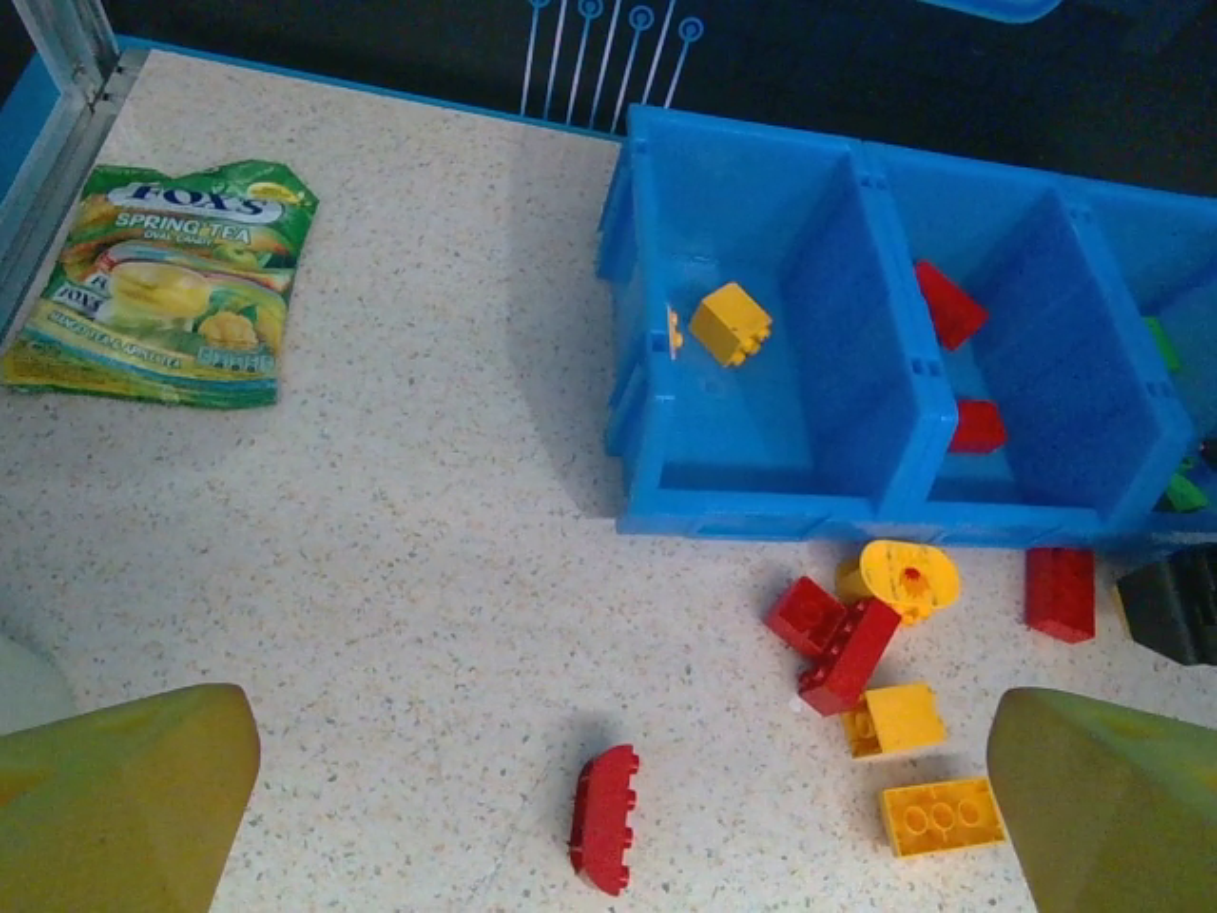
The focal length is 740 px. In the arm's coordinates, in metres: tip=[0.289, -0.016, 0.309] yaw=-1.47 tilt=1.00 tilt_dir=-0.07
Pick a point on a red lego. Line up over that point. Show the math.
Red lego: at (601, 837)
Going straight down, the gripper lands at: (467, 824)
Gap right in the image ≈ 0.058 m
Gap up in the image ≈ -0.005 m
Image right, in the arm's axes = (cos(yaw), sin(yaw)) = (cos(-1.47), sin(-1.47)) = (0.101, -0.995)
Image up, in the arm's axes = (-sin(yaw), cos(yaw)) = (0.995, 0.101)
Move = gap right · image right + gap up · image up = 0.058 · (0.101, -0.995) + (-0.005) · (0.995, 0.101) = (0.001, -0.058) m
Goal = tip + move = (0.289, -0.016) + (0.001, -0.058) = (0.290, -0.074) m
Length of the move = √(0.001² + (-0.058)²) = 0.058 m
Lined up already (within 0.02 m)? 0.058 ≥ 0.02, so no
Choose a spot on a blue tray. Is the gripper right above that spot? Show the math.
Blue tray: at (818, 438)
Going straight down, the gripper lands at: (467, 824)
Gap right in the image ≈ 0.199 m
Gap up in the image ≈ 0.225 m
Image right, in the arm's axes = (cos(yaw), sin(yaw)) = (cos(-1.47), sin(-1.47)) = (0.101, -0.995)
Image up, in the arm's axes = (-sin(yaw), cos(yaw)) = (0.995, 0.101)
Move = gap right · image right + gap up · image up = 0.199 · (0.101, -0.995) + 0.225 · (0.995, 0.101) = (0.244, -0.175) m
Goal = tip + move = (0.289, -0.016) + (0.244, -0.175) = (0.533, -0.191) m
Length of the move = √(0.244² + (-0.175)²) = 0.300 m
Lined up (within 0.02 m)? 0.300 ≥ 0.02, so no
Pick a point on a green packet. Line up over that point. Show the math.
Green packet: at (162, 303)
Going straight down, the gripper lands at: (467, 824)
Gap right in the image ≈ -0.194 m
Gap up in the image ≈ 0.253 m
Image right, in the arm's axes = (cos(yaw), sin(yaw)) = (cos(-1.47), sin(-1.47)) = (0.101, -0.995)
Image up, in the arm's axes = (-sin(yaw), cos(yaw)) = (0.995, 0.101)
Move = gap right · image right + gap up · image up = -0.194 · (0.101, -0.995) + 0.253 · (0.995, 0.101) = (0.232, 0.219) m
Goal = tip + move = (0.289, -0.016) + (0.232, 0.219) = (0.521, 0.203) m
Length of the move = √(0.232² + 0.219²) = 0.319 m
Lined up already (within 0.02 m)? 0.319 ≥ 0.02, so no
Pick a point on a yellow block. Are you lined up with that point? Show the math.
Yellow block: at (733, 324)
Going straight down, the gripper lands at: (467, 824)
Gap right in the image ≈ 0.138 m
Gap up in the image ≈ 0.291 m
Image right, in the arm's axes = (cos(yaw), sin(yaw)) = (cos(-1.47), sin(-1.47)) = (0.101, -0.995)
Image up, in the arm's axes = (-sin(yaw), cos(yaw)) = (0.995, 0.101)
Move = gap right · image right + gap up · image up = 0.138 · (0.101, -0.995) + 0.291 · (0.995, 0.101) = (0.303, -0.108) m
Goal = tip + move = (0.289, -0.016) + (0.303, -0.108) = (0.592, -0.124) m
Length of the move = √(0.303² + (-0.108)²) = 0.322 m
Lined up (within 0.02 m)? 0.322 ≥ 0.02, so no
